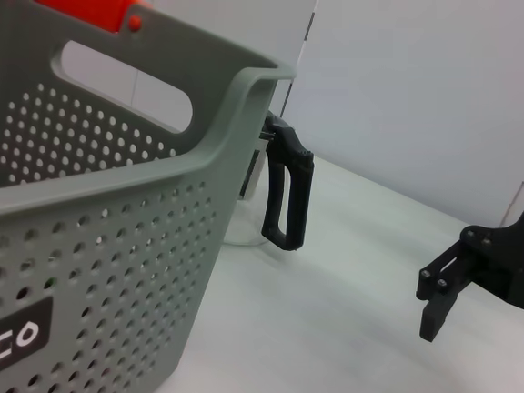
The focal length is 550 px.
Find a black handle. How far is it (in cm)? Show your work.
Pixel: (286, 152)
Edges: (287, 250), (290, 126)
Apparent size = √((290 − 287)² + (250 − 126)²) = 124 px
Physical size ≈ 11.1 cm
Distance = focal length × physical size ÷ apparent size = 550 × 11.1 ÷ 124 = 49.2 cm
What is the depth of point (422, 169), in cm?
87.0
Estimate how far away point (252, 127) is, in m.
0.265
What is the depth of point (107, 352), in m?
0.240
